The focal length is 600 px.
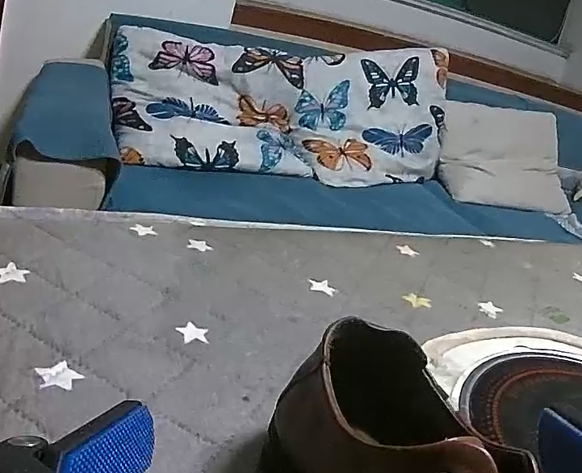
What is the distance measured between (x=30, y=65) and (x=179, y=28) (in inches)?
20.53

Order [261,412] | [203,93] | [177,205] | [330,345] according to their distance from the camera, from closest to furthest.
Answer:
[330,345] < [261,412] < [177,205] < [203,93]

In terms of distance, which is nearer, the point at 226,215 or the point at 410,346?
the point at 410,346

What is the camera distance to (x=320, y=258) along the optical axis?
0.547 meters

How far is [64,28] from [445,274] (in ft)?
5.547

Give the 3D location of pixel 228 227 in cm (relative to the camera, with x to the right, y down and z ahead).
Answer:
(-6.0, -0.9, 56.8)

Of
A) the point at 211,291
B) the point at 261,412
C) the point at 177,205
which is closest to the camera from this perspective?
the point at 261,412

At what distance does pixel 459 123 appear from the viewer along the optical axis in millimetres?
2130

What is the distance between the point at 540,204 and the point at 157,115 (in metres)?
1.408

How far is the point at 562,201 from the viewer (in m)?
2.166

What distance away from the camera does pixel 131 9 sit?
72.90 inches

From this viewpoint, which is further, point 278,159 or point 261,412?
point 278,159

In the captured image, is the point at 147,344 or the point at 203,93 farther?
the point at 203,93

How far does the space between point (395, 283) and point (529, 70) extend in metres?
2.945

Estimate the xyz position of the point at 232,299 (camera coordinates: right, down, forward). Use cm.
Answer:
(-4.4, 4.7, 44.8)

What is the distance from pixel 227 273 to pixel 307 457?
249 millimetres

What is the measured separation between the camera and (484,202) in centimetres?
204.7

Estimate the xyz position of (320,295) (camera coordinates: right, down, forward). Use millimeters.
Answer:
(23, 47, 485)

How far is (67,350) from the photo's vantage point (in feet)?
1.139

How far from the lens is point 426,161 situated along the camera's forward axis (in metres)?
2.075

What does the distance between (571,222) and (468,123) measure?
0.539 m

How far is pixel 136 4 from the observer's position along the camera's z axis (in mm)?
1850

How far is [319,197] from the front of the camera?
1.698 metres
